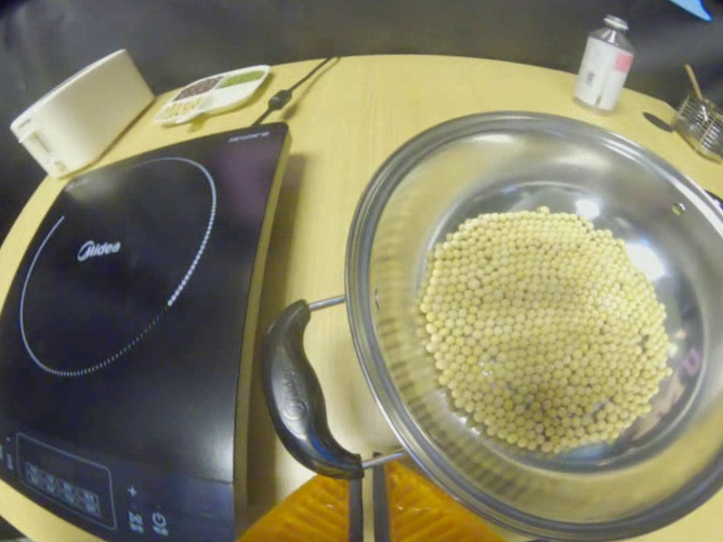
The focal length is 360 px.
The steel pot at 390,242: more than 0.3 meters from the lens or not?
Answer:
no
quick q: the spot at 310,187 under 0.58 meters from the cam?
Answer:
yes
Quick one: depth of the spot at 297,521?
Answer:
Looks like 0.077 meters.
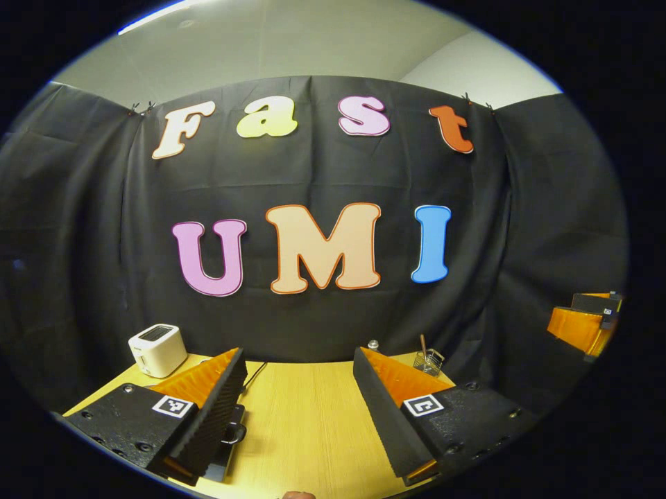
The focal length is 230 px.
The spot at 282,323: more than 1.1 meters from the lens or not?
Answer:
no
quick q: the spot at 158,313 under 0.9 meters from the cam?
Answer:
yes
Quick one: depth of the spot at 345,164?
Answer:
Looks like 0.558 meters.
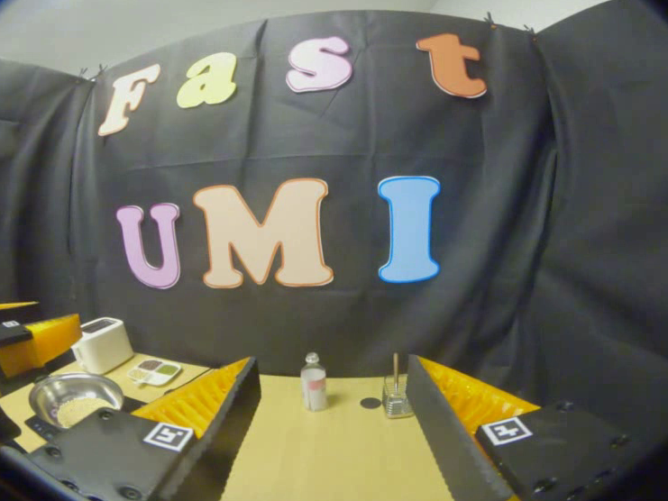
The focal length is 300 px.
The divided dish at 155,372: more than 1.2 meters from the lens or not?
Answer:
no
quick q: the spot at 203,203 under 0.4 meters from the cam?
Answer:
no
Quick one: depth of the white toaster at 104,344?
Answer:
Looks like 0.653 meters.
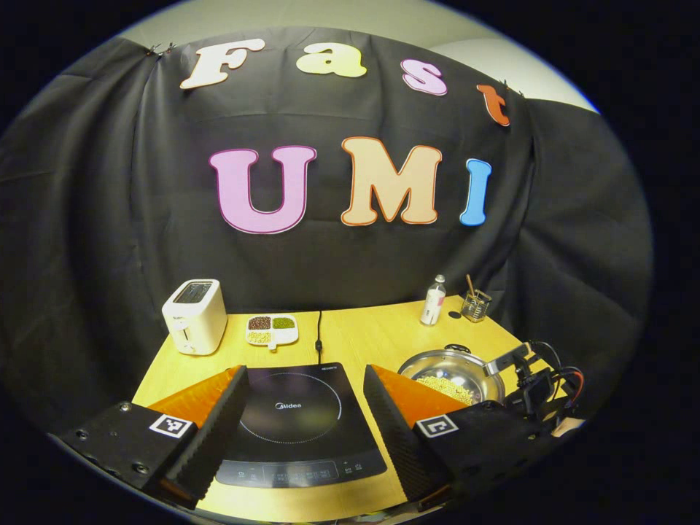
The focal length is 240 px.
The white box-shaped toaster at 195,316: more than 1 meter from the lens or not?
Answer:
no
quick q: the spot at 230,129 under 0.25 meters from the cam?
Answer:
no
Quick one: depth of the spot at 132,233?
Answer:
Looks like 0.501 meters.
